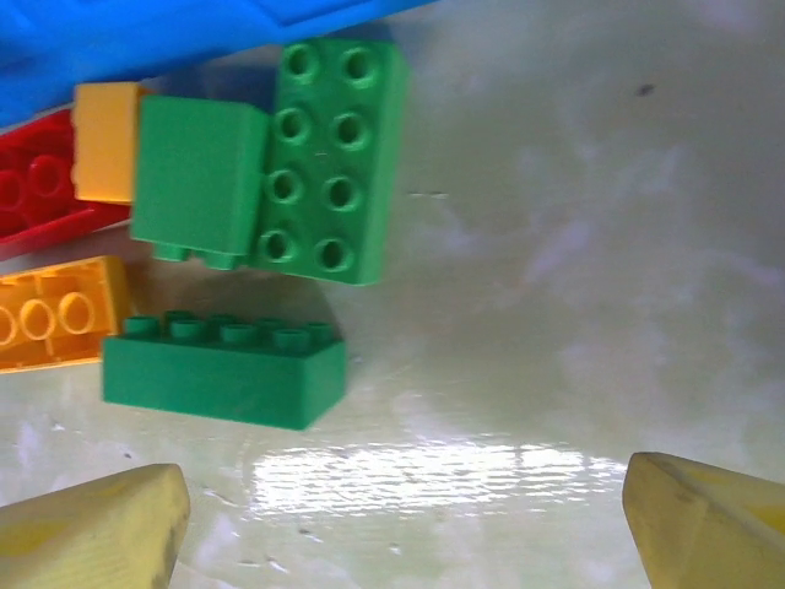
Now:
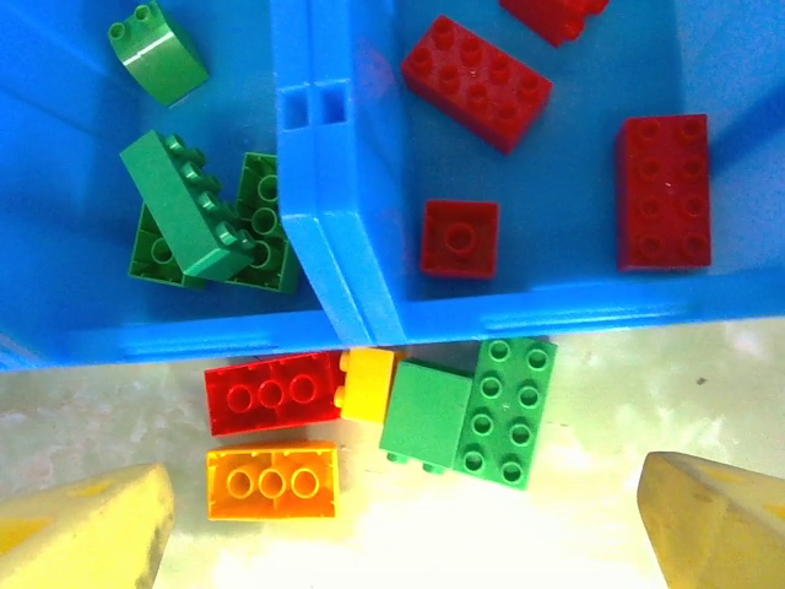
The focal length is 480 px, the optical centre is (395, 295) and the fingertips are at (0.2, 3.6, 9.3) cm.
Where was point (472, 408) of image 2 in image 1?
[272, 164]
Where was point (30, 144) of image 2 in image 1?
out of view
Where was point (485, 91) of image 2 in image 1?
out of view
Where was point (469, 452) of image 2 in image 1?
[269, 231]
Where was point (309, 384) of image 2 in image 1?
[53, 168]
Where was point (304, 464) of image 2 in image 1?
[73, 287]
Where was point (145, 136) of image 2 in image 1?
out of view
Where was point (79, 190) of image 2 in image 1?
out of view
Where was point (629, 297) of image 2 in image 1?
out of view
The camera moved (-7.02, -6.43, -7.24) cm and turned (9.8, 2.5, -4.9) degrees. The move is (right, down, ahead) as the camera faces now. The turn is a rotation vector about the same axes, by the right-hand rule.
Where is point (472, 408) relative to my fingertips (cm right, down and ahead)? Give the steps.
In image 1: (272, 164)
Lens distortion: small
Corrected for the turn = (272, 164) rotated by (-9.8, -2.5, 4.9) degrees = (262, 237)
Disparity in x = 262 - 472 = -210 px
Pixels from centre = 262 - 395 = -133 px
Depth = (focal length × move right - pixels from centre × move ahead) / disparity = (480 × (-7.02) - (-133) × (-7.24)) / (-210) = (-3369.6 - 962.92) / (-210) = -4332.52 / (-210) = 20.6 cm
Right of the camera = (x - centre x) × depth / focal length = (472 - 395) × 20.6 / 480 = 3.3 cm
Down from the camera = (y - centre y) × depth / focal length = (408 - 295) × 20.6 / 480 = 4.8 cm
From the fingertips = (right, down, depth) - fingertips = (3.3, 4.8, 20.6) - (0.2, 3.6, 9.3) = (3.1, 1.2, 11.3) cm
Between the fingers? no
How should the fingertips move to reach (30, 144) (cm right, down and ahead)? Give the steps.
In image 1: out of view, so can't triangulate
Estimated depth ≈ 19.9 cm
Right of the camera ≈ -15.4 cm
Down from the camera ≈ -6.4 cm
From the fingertips = (right, down, depth) - fingertips = (-15.4, -6.4, 19.9) - (0.2, 3.6, 9.3) = (-15.6, -10.0, 10.6) cm
Between the fingers? no
